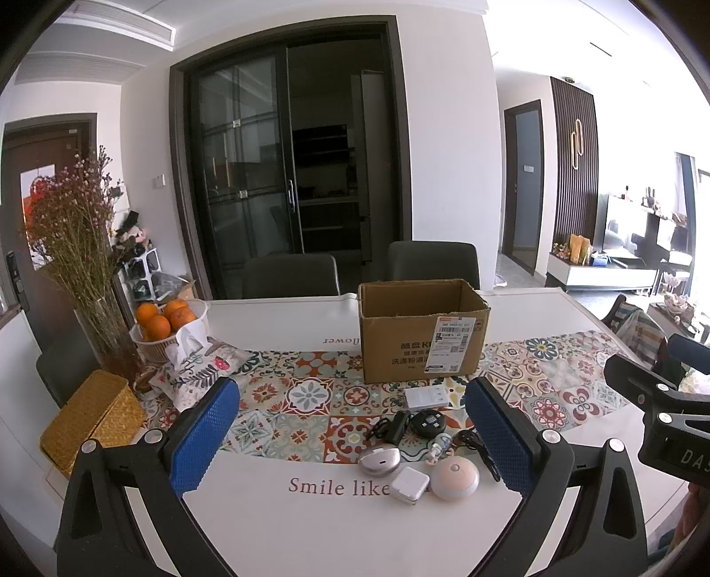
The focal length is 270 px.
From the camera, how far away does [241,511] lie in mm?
282

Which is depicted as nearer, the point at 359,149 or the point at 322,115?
the point at 359,149

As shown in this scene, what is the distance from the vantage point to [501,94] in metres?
2.564

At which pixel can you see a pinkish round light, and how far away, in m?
(455,478), 0.291 m

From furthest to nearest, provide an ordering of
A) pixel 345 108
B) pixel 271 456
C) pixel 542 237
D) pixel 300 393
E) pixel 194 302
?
pixel 345 108 > pixel 542 237 > pixel 194 302 > pixel 300 393 > pixel 271 456

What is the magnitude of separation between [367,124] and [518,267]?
2690 mm

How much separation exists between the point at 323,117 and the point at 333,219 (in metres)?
1.395

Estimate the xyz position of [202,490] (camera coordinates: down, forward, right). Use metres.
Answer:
(0.296, 0.304, -0.236)

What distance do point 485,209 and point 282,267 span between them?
51.68 inches

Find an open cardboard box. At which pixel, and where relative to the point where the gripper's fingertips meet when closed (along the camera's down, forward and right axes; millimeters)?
(421, 333), offset (20, 328, 119)

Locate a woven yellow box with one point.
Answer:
(91,421)

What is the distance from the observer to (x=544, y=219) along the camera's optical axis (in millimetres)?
2368

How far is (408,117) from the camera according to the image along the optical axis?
1.288 meters

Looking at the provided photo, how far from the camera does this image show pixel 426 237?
63.89 inches

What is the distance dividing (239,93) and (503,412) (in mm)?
2057

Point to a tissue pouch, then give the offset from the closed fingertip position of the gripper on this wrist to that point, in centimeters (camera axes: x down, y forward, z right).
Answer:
(199, 370), offset (10.8, 36.2, -31.7)

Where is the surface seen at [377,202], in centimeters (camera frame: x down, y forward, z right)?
(-67.0, 175.4, 17.4)

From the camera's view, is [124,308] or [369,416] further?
[124,308]

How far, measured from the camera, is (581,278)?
2004 millimetres

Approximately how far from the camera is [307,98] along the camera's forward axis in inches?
109.04

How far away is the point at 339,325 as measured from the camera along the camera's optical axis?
2.404ft
